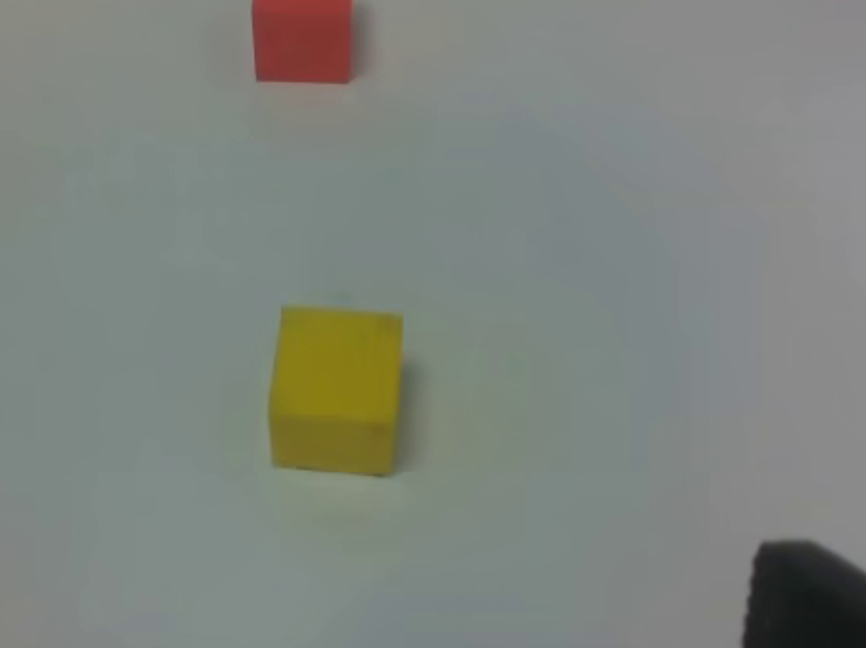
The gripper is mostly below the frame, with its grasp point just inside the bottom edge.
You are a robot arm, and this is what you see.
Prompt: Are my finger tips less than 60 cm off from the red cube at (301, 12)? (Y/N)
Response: Y.

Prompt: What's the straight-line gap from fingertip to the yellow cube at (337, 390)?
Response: 0.242 m.

